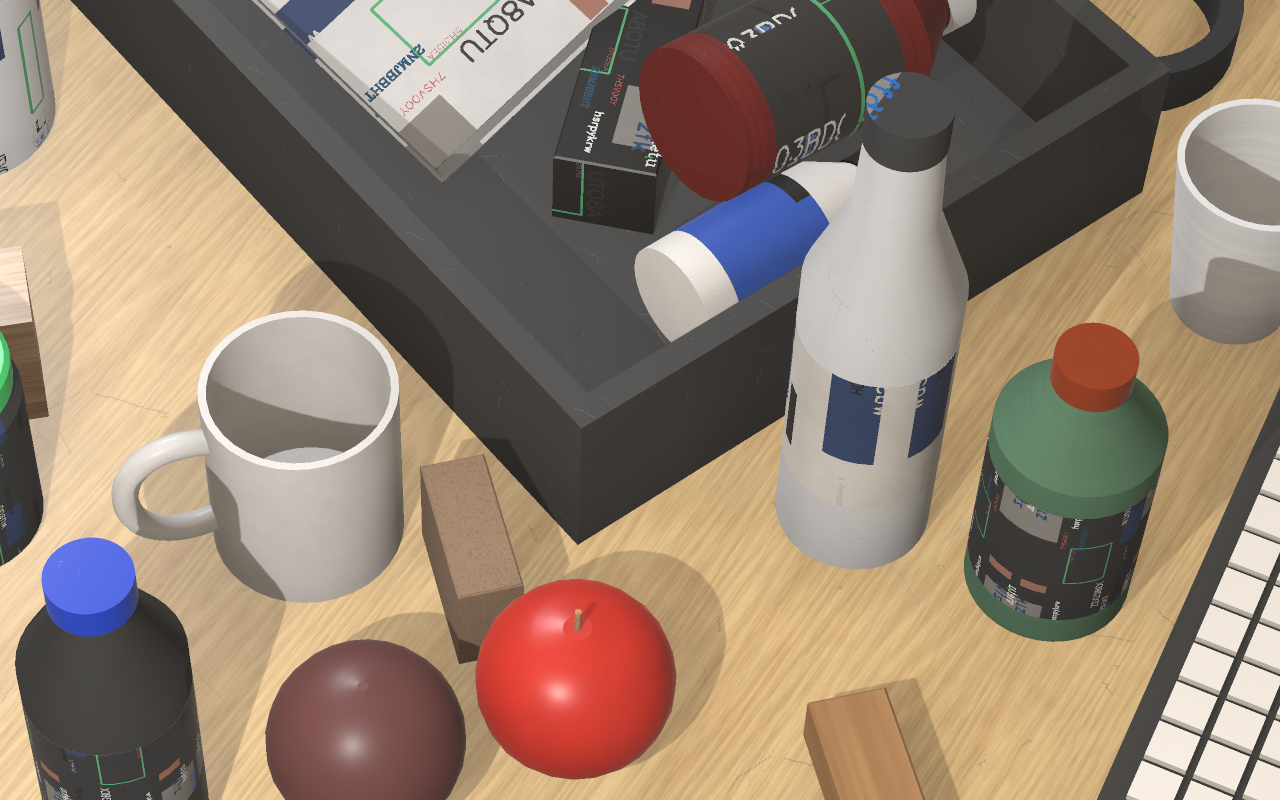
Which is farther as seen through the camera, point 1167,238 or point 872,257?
point 1167,238

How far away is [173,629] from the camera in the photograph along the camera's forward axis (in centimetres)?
111.3

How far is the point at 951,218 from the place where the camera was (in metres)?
1.30

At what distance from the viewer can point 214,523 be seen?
1.25 metres

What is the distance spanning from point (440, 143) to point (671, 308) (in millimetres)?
127

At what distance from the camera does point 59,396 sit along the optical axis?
1318 millimetres

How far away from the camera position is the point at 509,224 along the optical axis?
1376 mm

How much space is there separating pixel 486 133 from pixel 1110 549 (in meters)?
0.33

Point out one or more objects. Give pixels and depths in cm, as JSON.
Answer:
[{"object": "cup", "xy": [1218, 244], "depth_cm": 130.0}, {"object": "box", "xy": [467, 549], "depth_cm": 122.5}]

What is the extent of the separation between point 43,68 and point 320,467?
26.8 cm

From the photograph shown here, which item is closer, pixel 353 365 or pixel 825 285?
pixel 825 285

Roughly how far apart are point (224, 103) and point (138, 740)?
0.34m

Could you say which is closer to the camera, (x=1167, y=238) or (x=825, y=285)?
(x=825, y=285)

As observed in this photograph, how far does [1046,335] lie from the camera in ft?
4.44

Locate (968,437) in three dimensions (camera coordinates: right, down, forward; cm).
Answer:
(13.0, 1.5, 132.1)

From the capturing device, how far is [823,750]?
1.20 m

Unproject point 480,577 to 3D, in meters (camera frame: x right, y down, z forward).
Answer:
(-0.058, 0.065, 1.218)

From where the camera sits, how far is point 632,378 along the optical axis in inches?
48.76
